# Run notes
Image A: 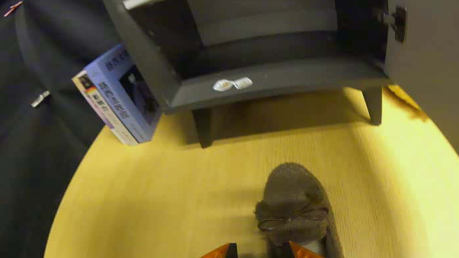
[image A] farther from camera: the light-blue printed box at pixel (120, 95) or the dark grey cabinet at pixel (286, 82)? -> I'd go with the light-blue printed box.
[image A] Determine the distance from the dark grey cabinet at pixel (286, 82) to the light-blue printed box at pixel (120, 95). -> It comes to 12.4 in.
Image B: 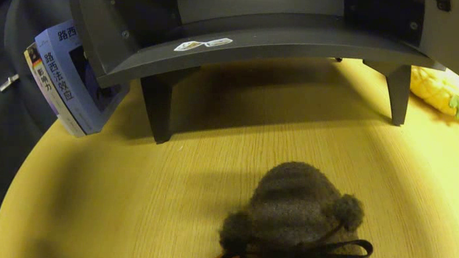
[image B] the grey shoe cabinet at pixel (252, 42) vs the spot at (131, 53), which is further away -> The spot at (131, 53) is the farther one.
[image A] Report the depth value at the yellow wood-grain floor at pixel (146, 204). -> It's 13.3 in away.
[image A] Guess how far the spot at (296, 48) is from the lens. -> Roughly 15.5 in from the viewpoint.
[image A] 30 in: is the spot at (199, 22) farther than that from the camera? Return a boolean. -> False
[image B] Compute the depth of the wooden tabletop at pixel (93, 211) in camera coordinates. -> I'd say 7.9 in.
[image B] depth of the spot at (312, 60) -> It's 16.6 in away.
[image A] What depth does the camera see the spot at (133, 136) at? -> It's roughly 18.3 in from the lens.
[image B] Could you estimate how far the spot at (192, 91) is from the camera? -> Roughly 14.5 in from the viewpoint.
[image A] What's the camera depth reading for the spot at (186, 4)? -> About 17.3 in.
